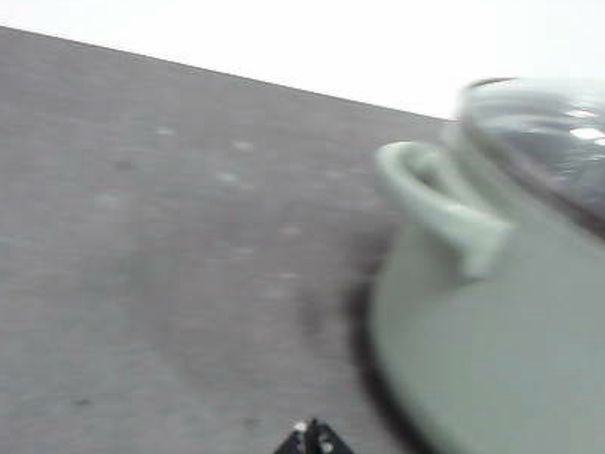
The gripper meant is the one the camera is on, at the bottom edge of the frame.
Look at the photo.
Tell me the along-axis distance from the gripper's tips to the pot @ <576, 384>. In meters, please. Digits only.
0.108
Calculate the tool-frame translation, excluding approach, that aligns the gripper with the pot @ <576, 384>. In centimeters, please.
right by 9.4 / down by 4.1
